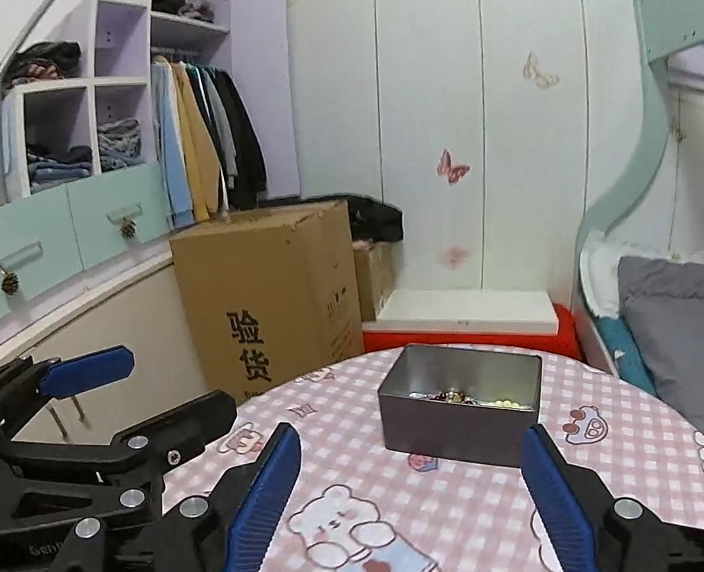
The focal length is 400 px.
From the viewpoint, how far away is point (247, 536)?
0.235 feet

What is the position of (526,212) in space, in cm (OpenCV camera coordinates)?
(64.9, -29.3, 138.5)

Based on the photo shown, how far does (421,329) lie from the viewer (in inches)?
52.45

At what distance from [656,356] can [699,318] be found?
0.259m

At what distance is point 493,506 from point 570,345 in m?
1.073

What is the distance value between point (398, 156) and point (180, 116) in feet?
2.669

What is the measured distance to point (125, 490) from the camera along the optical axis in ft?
0.268

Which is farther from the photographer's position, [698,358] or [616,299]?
[616,299]

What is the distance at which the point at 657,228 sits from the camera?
1.203 m

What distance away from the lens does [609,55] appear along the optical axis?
1059mm

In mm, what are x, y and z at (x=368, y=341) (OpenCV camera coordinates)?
(56, 189, 1355)

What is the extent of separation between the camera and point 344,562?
0.791 ft

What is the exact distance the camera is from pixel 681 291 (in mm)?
940

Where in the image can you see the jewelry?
(464, 397)

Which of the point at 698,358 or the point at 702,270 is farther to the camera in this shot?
the point at 702,270

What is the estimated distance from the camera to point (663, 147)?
107.6cm

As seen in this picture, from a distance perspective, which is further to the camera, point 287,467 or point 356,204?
point 356,204

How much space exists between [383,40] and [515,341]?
1219 mm
